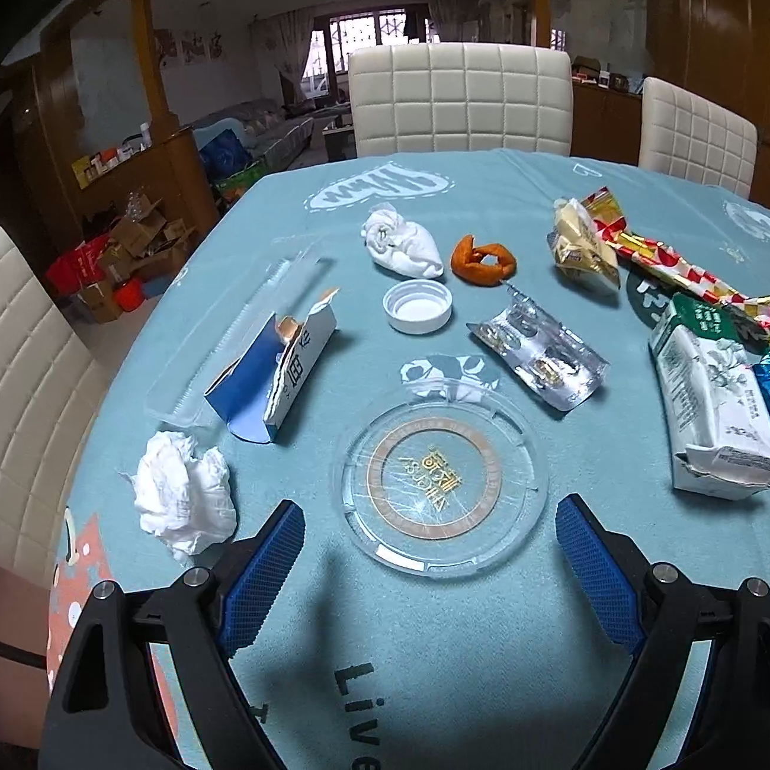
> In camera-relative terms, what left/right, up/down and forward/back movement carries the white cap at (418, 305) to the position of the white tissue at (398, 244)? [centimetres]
1.5 left, 5.1 up and 2.2 forward
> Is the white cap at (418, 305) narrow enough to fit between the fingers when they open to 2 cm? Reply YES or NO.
NO.
